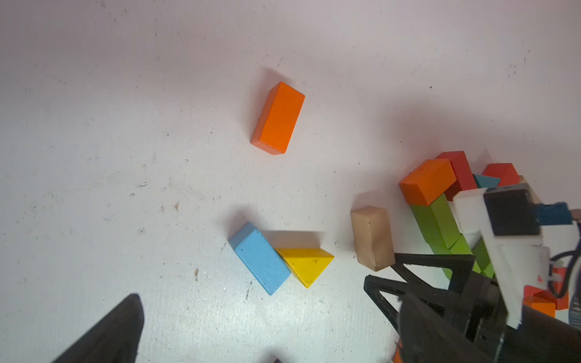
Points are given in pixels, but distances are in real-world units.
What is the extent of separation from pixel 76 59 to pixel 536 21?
2.199 feet

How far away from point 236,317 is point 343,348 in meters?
0.136

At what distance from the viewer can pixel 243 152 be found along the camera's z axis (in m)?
0.257

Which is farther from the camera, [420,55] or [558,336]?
[420,55]

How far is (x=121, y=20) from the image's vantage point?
20.6 cm

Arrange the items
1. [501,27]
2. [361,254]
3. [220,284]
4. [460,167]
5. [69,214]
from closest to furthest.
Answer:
[69,214], [220,284], [361,254], [460,167], [501,27]

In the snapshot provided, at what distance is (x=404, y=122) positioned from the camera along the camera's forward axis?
34.3 centimetres

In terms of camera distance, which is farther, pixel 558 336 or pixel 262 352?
pixel 262 352

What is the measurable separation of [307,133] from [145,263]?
200 mm

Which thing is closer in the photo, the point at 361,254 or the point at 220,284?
the point at 220,284

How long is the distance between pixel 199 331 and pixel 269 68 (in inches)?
10.04

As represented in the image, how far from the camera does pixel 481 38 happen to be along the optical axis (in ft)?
1.322

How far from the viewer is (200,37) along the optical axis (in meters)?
0.235

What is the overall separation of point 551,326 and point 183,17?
38.4cm

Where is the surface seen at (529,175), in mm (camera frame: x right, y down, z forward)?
(387, -11, 458)

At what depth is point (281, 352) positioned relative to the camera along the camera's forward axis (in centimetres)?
28.3

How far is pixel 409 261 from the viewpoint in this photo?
30.9 cm

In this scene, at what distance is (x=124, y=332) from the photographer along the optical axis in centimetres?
8.2

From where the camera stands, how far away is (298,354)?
11.48 inches

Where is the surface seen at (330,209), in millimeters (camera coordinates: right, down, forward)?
(44, 29, 300)

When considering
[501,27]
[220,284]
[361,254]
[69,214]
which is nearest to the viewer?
[69,214]

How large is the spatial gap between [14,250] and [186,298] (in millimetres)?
140

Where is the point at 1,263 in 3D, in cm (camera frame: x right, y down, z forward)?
(-22.3, 5.9, 18.2)
